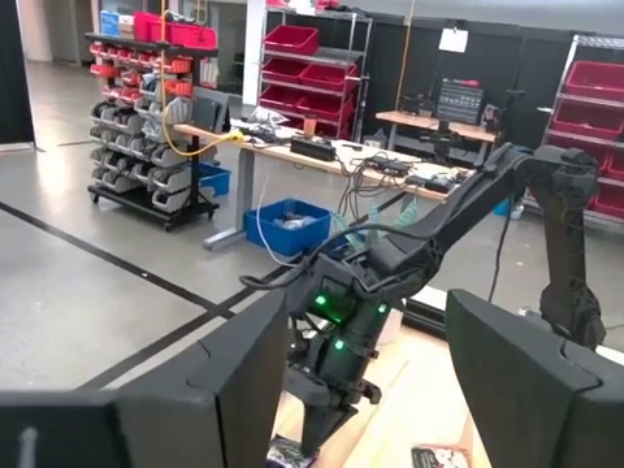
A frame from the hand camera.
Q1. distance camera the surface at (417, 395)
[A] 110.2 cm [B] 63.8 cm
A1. [B] 63.8 cm

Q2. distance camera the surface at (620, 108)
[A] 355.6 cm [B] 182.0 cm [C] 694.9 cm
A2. [A] 355.6 cm

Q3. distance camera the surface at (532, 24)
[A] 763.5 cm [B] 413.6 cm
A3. [B] 413.6 cm

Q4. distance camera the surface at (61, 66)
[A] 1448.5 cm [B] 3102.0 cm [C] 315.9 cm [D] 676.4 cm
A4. [D] 676.4 cm

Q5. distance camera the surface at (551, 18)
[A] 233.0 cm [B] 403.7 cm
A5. [B] 403.7 cm

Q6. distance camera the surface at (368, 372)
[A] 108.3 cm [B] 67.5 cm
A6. [B] 67.5 cm

